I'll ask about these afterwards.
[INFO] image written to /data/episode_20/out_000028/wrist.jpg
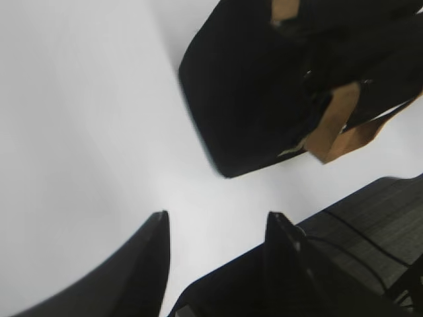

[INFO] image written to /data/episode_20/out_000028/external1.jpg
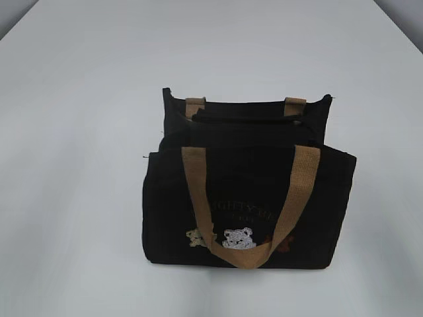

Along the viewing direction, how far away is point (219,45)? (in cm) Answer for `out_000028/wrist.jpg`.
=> 29.0
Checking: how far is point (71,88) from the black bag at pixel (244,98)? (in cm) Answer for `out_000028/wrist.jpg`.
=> 16.6
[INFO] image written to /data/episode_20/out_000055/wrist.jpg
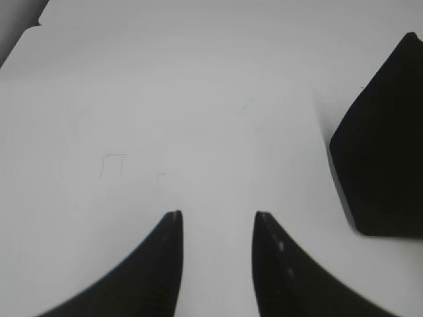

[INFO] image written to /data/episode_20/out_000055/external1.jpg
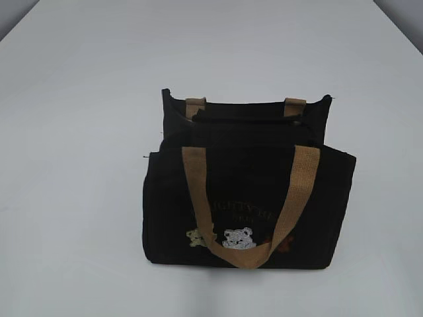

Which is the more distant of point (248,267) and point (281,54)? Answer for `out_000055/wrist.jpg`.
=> point (281,54)
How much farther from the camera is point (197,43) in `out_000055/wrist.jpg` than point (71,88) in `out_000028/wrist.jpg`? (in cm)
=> 16.9
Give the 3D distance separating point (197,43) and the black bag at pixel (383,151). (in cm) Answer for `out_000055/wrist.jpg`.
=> 31.4
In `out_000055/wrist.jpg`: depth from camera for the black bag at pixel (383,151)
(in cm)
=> 26.3
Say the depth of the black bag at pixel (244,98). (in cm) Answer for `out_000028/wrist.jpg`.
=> 28.7
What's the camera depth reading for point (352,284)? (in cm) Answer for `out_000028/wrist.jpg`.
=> 7.4
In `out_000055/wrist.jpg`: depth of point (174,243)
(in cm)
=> 9.8
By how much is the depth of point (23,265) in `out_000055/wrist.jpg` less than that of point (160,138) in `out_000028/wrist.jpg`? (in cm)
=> 7.4
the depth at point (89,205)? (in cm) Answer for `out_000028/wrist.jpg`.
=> 29.7
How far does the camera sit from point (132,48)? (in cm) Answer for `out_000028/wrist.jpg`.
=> 33.4
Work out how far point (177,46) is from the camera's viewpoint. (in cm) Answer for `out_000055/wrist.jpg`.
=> 47.3
